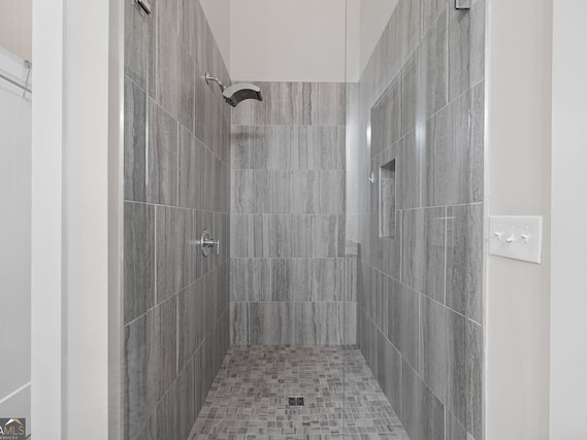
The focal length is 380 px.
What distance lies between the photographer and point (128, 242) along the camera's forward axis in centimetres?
104

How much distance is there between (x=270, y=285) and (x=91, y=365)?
113cm

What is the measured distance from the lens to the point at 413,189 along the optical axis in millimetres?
1314

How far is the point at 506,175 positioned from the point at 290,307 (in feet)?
4.40

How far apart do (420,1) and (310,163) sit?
89 centimetres

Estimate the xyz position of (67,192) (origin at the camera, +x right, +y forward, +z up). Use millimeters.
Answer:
(-532, 896, 66)

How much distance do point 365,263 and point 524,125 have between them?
76cm

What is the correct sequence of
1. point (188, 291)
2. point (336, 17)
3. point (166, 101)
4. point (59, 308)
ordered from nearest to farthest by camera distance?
1. point (59, 308)
2. point (166, 101)
3. point (188, 291)
4. point (336, 17)

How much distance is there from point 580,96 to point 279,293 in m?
1.57

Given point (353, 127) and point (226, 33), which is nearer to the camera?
point (353, 127)

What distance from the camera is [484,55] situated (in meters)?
1.01

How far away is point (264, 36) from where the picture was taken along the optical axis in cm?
211

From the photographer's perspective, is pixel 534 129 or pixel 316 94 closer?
pixel 534 129

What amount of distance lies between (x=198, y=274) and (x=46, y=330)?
80 centimetres

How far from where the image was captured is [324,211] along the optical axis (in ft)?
6.38

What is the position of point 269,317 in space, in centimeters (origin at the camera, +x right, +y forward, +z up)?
(-12, 198, -51)

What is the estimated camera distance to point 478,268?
3.42ft

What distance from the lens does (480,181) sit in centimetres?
103

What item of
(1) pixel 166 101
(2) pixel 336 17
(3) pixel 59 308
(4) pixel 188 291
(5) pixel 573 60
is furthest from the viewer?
(2) pixel 336 17

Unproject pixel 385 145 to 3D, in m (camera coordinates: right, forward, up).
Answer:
(0.33, 1.38, 0.27)

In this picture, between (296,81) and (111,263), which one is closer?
(111,263)

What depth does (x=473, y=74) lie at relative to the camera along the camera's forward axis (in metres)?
1.07

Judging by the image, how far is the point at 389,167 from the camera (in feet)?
4.47
